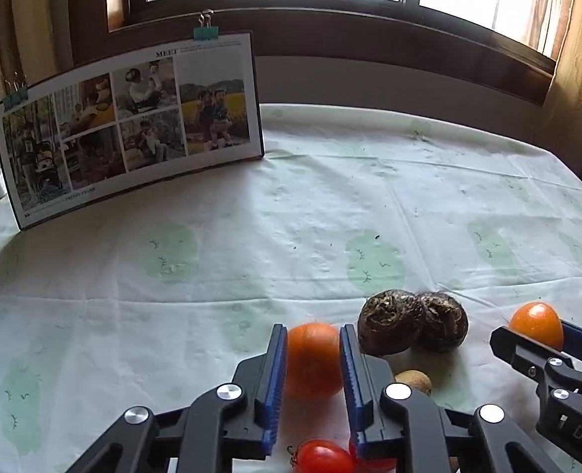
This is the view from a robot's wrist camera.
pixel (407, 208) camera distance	0.267 m
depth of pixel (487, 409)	0.059 m
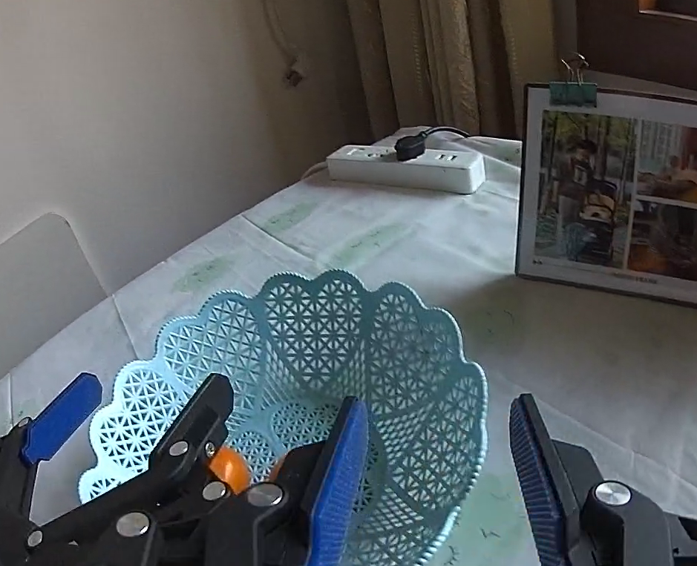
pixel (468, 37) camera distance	0.624 m
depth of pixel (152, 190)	0.717 m
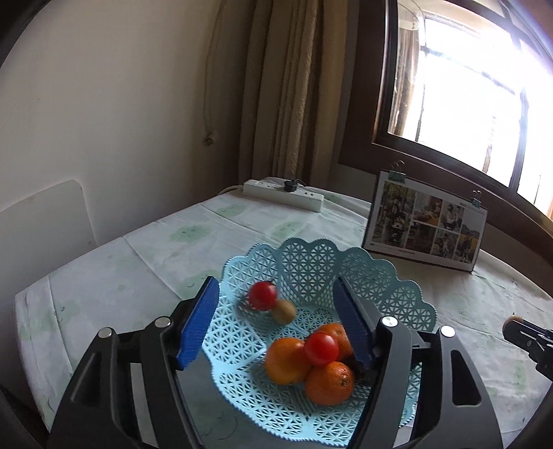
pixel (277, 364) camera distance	0.134 m
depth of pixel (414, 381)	0.108 m
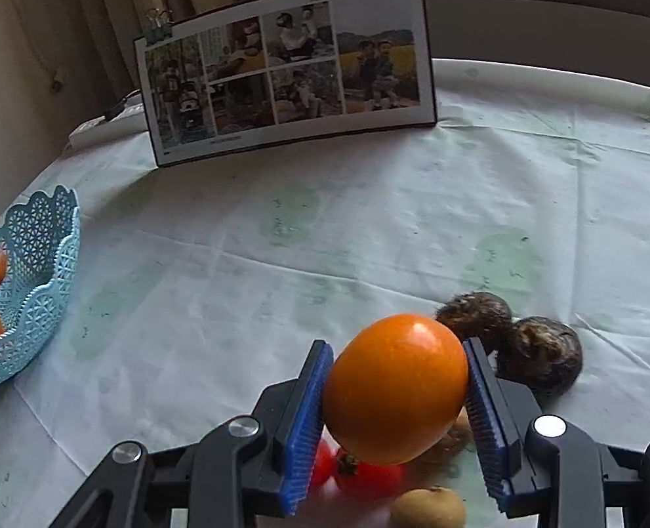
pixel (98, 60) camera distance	0.779 m
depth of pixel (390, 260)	0.234 m
